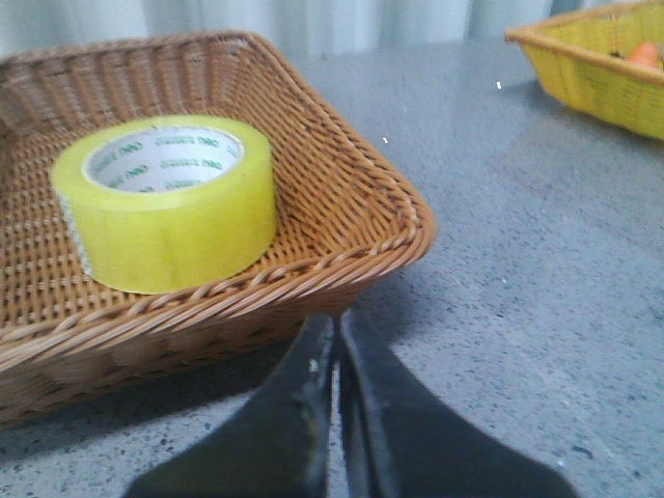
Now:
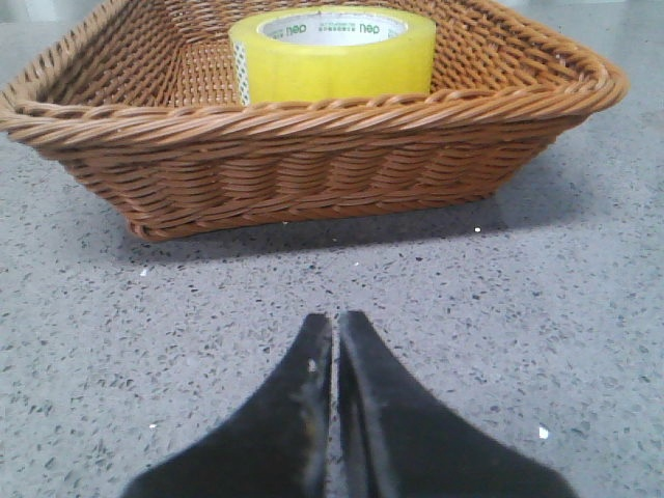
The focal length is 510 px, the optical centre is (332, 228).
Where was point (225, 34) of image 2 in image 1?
[63, 122]
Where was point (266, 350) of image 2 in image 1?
out of view
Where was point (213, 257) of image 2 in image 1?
[53, 447]
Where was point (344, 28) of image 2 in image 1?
[183, 141]
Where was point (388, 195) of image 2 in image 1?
[238, 342]
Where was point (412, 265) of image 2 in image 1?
hidden
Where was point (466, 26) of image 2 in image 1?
[304, 127]
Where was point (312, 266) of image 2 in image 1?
[163, 440]
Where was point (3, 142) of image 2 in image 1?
out of view
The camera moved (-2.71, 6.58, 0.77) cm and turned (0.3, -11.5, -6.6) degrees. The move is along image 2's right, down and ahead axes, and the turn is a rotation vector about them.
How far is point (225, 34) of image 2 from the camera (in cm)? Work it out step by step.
Same point in image 1: (63, 122)
Lens distortion: small
Corrected for the turn = (63, 122) rotated by (-0.3, 11.5, 6.6) degrees = (195, 110)
Parallax in y = 110 - 34 = 76 px
Pixels from centre = 110 - 228 = -118 px
Depth = (focal length * move down - pixels from centre * move ahead) / parallax = (510 * 6.58 - (-118) * 0.77) / 76 = (3355.8 - (-90.86)) / 76 = 3446.66 / 76 = 45.4 cm
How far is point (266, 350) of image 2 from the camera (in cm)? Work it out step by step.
Same point in image 1: out of view, so can't triangulate
Estimated depth: about 17.7 cm
